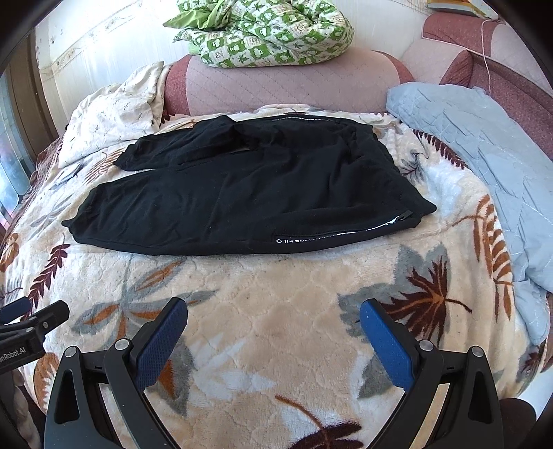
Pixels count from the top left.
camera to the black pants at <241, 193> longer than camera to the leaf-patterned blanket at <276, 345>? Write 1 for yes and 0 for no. 1
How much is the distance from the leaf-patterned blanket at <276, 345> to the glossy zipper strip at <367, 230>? about 13.8 cm
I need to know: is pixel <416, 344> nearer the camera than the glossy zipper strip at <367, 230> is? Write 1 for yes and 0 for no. 1
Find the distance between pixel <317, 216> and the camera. about 20.2 cm
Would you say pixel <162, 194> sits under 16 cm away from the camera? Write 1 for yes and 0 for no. 0
